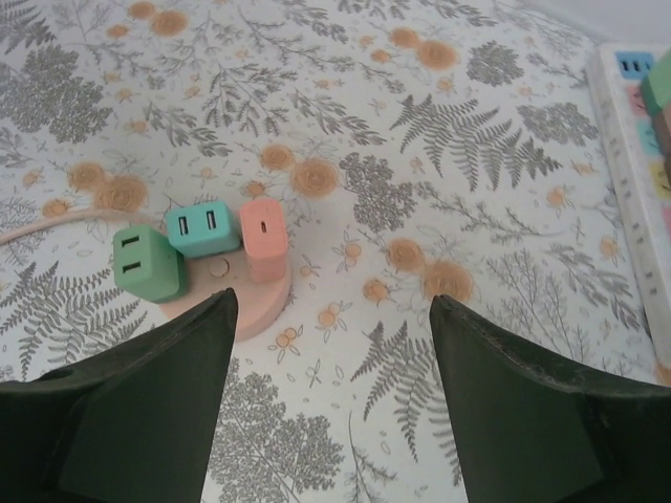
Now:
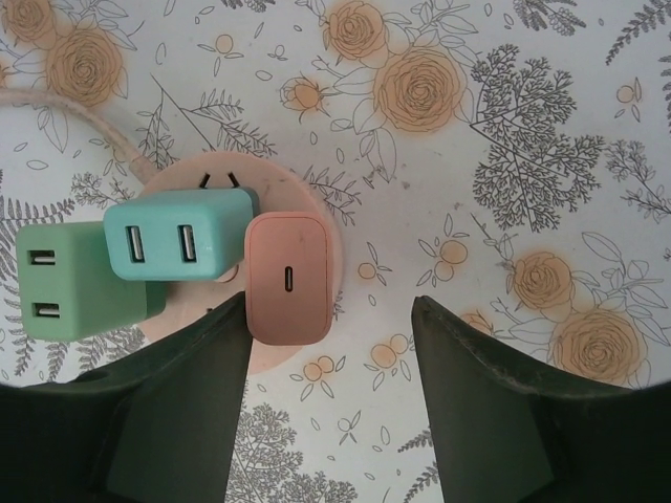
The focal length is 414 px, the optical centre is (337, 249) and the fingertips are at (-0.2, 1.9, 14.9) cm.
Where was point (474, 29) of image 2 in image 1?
[335, 148]
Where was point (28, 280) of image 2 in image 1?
[121, 254]
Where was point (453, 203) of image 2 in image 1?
[346, 225]
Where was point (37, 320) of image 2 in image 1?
[125, 273]
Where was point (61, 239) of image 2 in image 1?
[144, 229]
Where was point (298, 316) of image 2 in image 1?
[272, 245]
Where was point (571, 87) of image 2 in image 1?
[389, 164]
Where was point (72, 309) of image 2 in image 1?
[149, 261]
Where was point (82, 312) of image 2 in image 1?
[153, 265]
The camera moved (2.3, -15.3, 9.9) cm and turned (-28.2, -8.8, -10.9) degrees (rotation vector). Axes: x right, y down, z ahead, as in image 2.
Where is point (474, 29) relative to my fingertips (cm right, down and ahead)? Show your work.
In image 1: (335, 148)
Lens distortion: small
Corrected for the turn = (335, 148) rotated by (28.2, 8.8, 10.9) degrees = (459, -117)
Parallax in y = -117 - 29 = -146 px
Pixels from centre = -117 - 249 = -366 px
Depth = (focal length * move down - pixels from centre * move ahead) / parallax = (414 * (-15.3) - (-366) * 9.9) / (-146) = (-6334.2 - (-3623.4)) / (-146) = -2710.8 / (-146) = 18.6 cm
Right of the camera = (x - centre x) * depth / focal length = (474 - 337) * 18.6 / 414 = 6.2 cm
Down from the camera = (y - centre y) * depth / focal length = (29 - 249) * 18.6 / 414 = -9.9 cm
From the fingertips = (right, down, depth) - fingertips = (6.2, -9.9, 18.6) - (-0.2, 1.9, 14.9) = (6.4, -11.8, 3.7) cm
Is that point where the fingertips would close? no
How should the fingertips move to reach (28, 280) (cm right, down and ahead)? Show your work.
In image 1: (121, 254)
Lens distortion: small
Corrected for the turn = (121, 254) rotated by (28.2, 8.8, 10.9) degrees = (196, 1)
Parallax in y = 1 - 280 = -279 px
Pixels from centre = 1 - 249 = -248 px
Depth = (focal length * move down - pixels from centre * move ahead) / parallax = (414 * (-15.3) - (-248) * 9.9) / (-279) = (-6334.2 - (-2455.2)) / (-279) = -3879 / (-279) = 13.9 cm
Right of the camera = (x - centre x) * depth / focal length = (28 - 337) * 13.9 / 414 = -10.4 cm
Down from the camera = (y - centre y) * depth / focal length = (280 - 249) * 13.9 / 414 = 1.0 cm
From the fingertips = (right, down, depth) - fingertips = (-10.4, 1.0, 13.9) - (-0.2, 1.9, 14.9) = (-10.2, -0.9, -1.0) cm
Is that point where the fingertips would close? no
